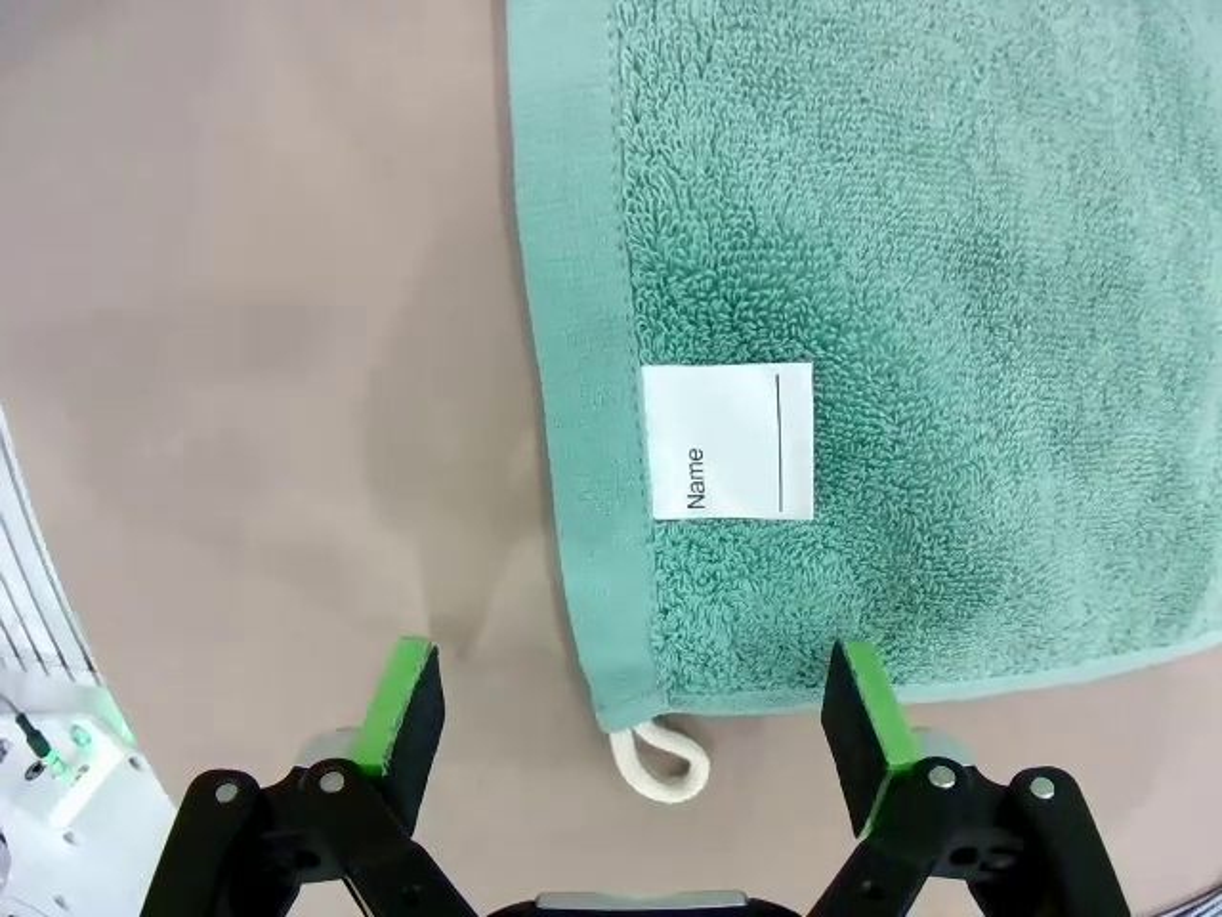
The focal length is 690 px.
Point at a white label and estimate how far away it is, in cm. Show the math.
Pixel: (730, 440)
Edges: (646, 442), (812, 442)
Apparent size = 812 - 646 = 166 px
Real size ≈ 3.2 cm
Distance from the camera = focal length * real size / apparent size = 690 * 3.2 / 166 = 13.3 cm
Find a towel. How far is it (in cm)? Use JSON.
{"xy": [898, 287], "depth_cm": 11.7}
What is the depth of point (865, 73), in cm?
10.1
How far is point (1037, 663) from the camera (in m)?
0.152
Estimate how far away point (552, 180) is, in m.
0.111
